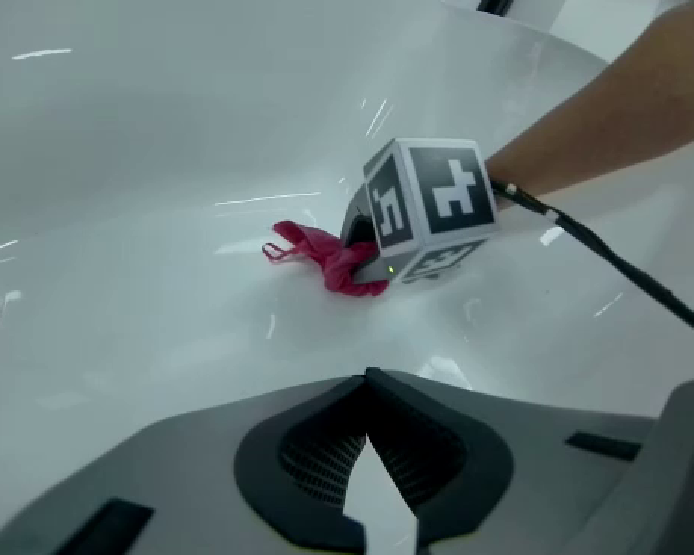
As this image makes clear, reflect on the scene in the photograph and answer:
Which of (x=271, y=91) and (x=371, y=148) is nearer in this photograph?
(x=271, y=91)

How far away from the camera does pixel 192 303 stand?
22.6 cm

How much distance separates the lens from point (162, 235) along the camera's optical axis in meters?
0.24

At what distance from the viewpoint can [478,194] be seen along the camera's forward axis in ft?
0.39

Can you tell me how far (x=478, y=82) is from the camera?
240 millimetres

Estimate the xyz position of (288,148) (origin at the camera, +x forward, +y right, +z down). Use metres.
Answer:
(0.306, -0.090, -0.190)

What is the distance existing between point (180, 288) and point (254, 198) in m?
0.16

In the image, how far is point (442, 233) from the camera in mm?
122

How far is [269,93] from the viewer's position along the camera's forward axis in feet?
0.79

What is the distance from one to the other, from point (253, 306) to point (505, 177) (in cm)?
27.2

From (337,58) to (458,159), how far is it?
0.29 metres

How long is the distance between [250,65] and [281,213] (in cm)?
20.4

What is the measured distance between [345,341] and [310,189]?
245mm

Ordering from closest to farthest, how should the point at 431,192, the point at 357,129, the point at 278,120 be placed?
1. the point at 431,192
2. the point at 278,120
3. the point at 357,129

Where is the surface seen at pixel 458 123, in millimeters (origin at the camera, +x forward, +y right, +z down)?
(272, 163, -228)

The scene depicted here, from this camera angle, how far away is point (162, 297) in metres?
0.21

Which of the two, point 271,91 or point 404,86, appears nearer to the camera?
point 271,91

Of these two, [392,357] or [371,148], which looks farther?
[371,148]

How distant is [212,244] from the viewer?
26.5 cm

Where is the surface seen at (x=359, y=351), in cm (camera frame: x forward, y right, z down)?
(26.3, 1.4, 8.8)

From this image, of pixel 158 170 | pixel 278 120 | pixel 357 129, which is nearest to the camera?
pixel 158 170

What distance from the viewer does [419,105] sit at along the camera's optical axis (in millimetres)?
297

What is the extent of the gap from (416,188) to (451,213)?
0.085ft
